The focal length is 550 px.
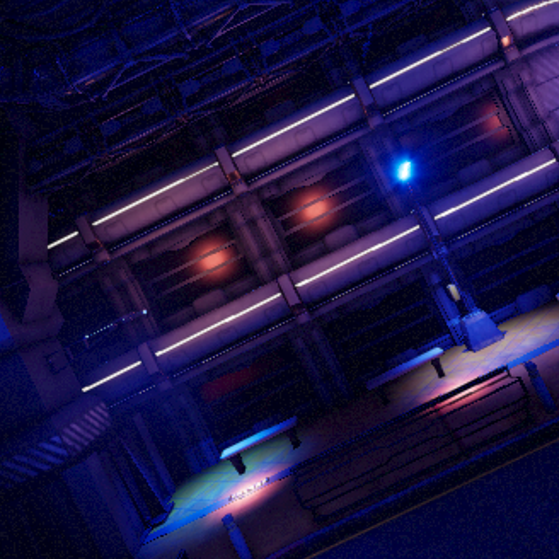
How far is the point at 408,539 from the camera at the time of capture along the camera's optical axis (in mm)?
9636

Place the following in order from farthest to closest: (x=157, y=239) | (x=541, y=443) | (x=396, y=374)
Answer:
1. (x=157, y=239)
2. (x=396, y=374)
3. (x=541, y=443)

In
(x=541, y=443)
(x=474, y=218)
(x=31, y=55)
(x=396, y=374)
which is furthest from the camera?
(x=474, y=218)

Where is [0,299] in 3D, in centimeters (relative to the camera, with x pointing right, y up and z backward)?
(-745, -46, -1526)

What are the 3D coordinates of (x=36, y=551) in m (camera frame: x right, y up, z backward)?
(-6.01, -6.73, -14.50)

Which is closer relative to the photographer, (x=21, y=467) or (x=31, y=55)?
(x=31, y=55)

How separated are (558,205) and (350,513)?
1239 centimetres

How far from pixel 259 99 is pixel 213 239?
5.10 meters

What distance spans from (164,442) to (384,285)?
9.37 m

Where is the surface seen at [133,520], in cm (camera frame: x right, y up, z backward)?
(-391, -652, -1562)

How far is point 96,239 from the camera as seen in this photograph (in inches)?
709

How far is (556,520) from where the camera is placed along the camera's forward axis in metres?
8.14

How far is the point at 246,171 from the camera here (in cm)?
1771

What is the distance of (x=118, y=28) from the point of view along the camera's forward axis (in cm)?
1118

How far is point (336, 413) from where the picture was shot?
58.2 ft

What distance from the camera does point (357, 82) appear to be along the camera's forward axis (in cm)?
1692

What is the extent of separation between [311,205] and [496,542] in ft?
40.6

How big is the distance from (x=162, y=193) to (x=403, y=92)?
27.7 feet

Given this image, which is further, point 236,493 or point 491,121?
point 491,121

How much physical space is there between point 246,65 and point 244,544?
39.2 ft

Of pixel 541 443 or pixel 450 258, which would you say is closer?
pixel 541 443

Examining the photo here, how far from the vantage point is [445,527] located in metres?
9.40

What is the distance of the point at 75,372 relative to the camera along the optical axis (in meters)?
19.4
